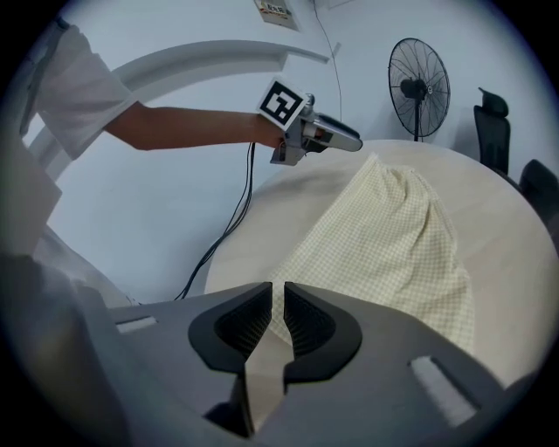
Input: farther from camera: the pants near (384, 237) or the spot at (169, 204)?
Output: the spot at (169, 204)
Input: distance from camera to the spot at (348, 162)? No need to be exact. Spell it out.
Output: thirty-eight centimetres
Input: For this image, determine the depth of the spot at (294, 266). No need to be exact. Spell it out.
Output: eighteen centimetres
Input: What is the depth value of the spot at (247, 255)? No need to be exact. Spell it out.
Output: twenty-four centimetres
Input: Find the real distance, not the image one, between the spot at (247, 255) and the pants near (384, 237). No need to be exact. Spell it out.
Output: twenty-four centimetres
